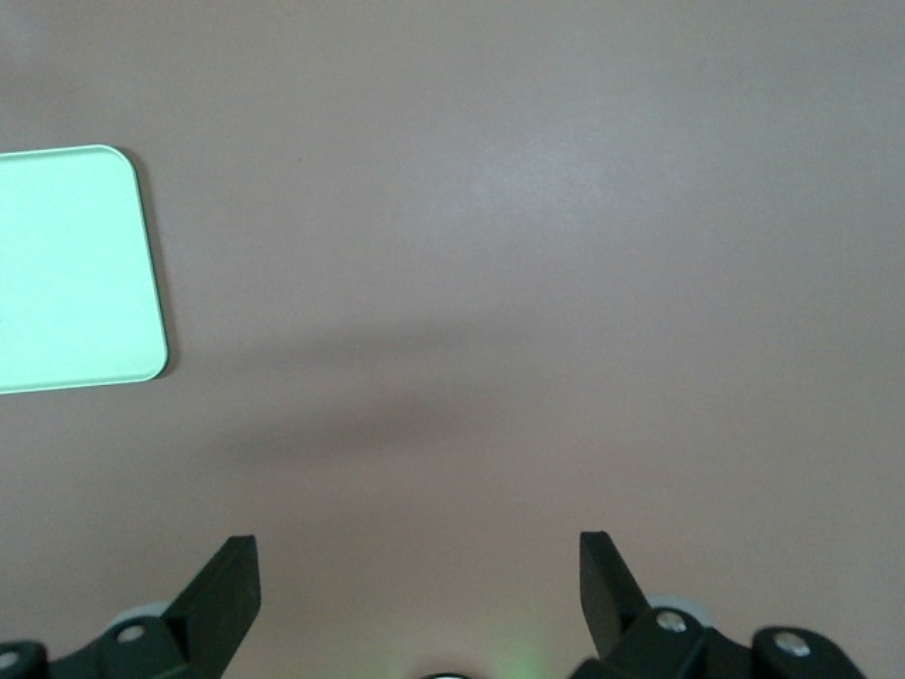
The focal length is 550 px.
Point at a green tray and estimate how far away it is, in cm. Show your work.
Position in the image: (79, 307)
Edges: (64, 149), (84, 384)
Apparent span = √((84 − 64)² + (384 − 149)²) = 236 px
Physical span ≈ 26.7 cm
Depth = focal length × physical span / apparent span = 550 × 26.7 / 236 = 62.2 cm
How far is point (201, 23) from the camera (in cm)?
57.2
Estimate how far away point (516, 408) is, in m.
0.64
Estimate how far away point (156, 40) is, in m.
0.58
